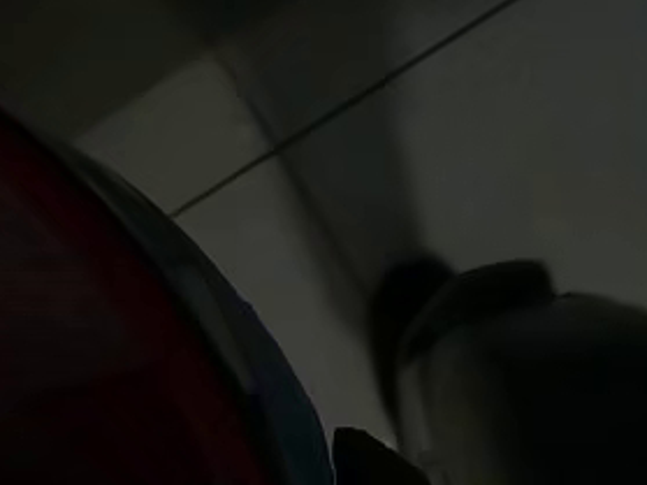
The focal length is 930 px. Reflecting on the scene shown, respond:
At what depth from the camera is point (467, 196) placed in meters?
0.640

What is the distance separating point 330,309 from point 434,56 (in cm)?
18.0

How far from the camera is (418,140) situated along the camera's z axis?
0.636 metres

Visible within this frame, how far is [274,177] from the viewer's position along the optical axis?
639 millimetres

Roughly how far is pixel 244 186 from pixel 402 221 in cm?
10.9

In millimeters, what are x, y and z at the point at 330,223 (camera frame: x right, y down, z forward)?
(4, -12, 645)

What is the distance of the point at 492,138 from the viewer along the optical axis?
637 mm

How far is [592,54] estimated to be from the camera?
24.90 inches

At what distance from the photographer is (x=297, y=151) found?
639mm

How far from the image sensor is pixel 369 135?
25.03 inches

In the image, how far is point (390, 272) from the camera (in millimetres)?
650

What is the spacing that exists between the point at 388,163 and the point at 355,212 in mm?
39

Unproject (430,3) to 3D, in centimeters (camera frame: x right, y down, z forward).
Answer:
(6.7, -15.1, 62.7)

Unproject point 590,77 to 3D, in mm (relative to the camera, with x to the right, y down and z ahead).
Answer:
(170, -104, 634)

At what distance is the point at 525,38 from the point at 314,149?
0.497 ft

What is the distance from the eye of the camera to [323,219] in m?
0.645
